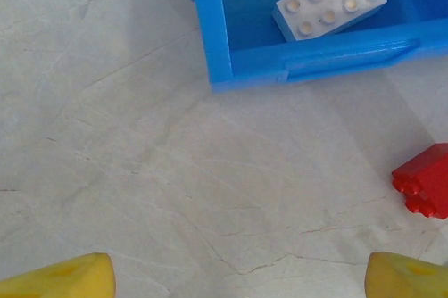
Operator: Which half of the frame is the better place to drop a tool that must not touch the white lego at (332,4), right or left?
Robot: left
Operator: To decrease the gap between the white lego at (332,4) and the red lego at (444,178) by moving only the white lego at (332,4), do I sweep it left or right in the image?
Robot: right
